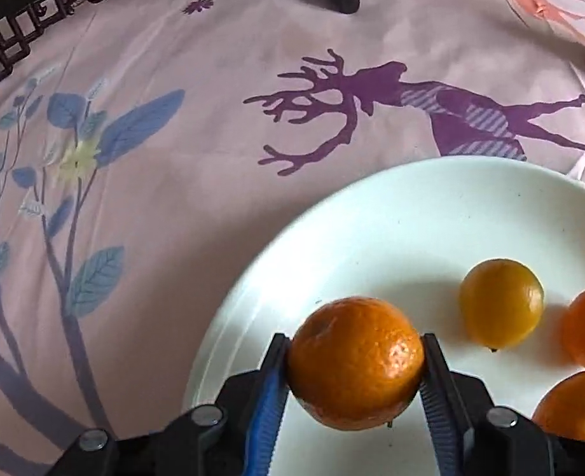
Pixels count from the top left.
1. Which is farther from the spot the photo was taken from, the spot at (168, 77) or the spot at (106, 319)?
Options: the spot at (106, 319) | the spot at (168, 77)
the spot at (168, 77)
2. The spot at (498, 224) and the spot at (417, 457): which one is nearer to the camera?
Options: the spot at (498, 224) | the spot at (417, 457)
the spot at (417, 457)
3. between the spot at (255, 240) and the spot at (35, 168) which is further from camera
Options: the spot at (35, 168) | the spot at (255, 240)
the spot at (35, 168)
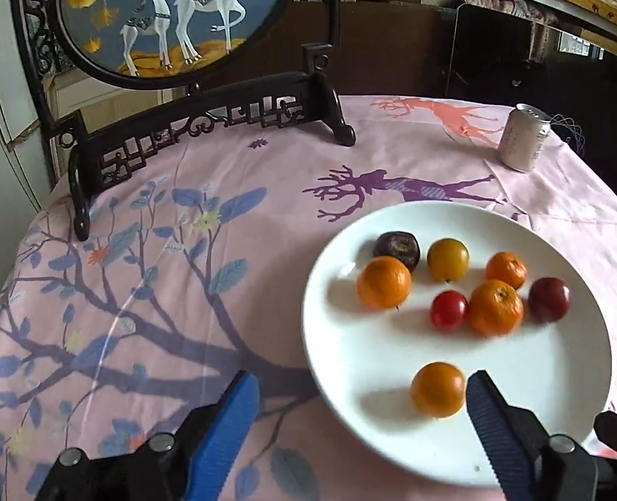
4. Which is farther from the spot the photo was taken from, the spot at (428, 9) or the spot at (106, 470)?
Options: the spot at (106, 470) | the spot at (428, 9)
the spot at (428, 9)
5. The spot at (454, 220) and the spot at (361, 199): which one is nearer to the camera?
Options: the spot at (361, 199) | the spot at (454, 220)
the spot at (454, 220)
